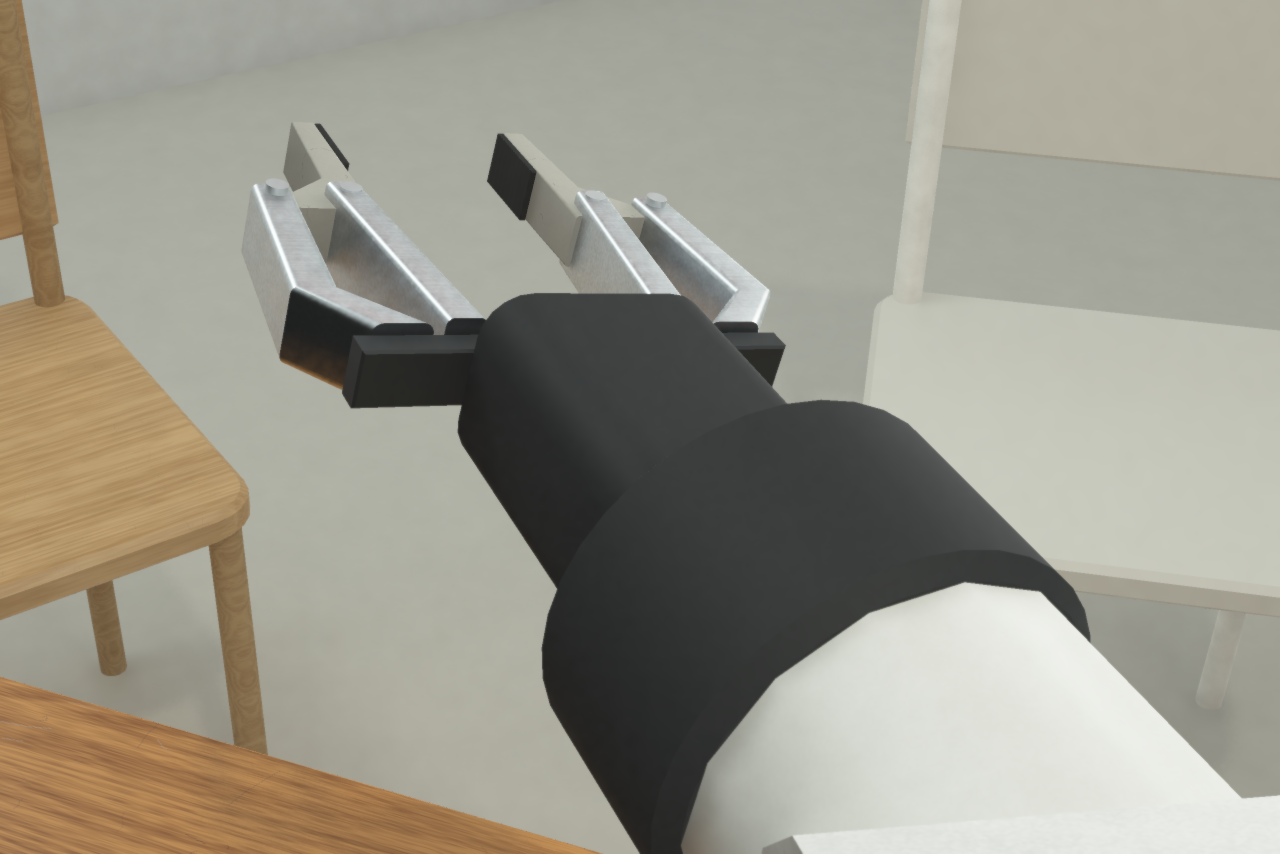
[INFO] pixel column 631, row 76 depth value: 3.4 meters
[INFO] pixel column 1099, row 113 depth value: 1.6 meters
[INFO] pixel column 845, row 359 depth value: 2.5 meters
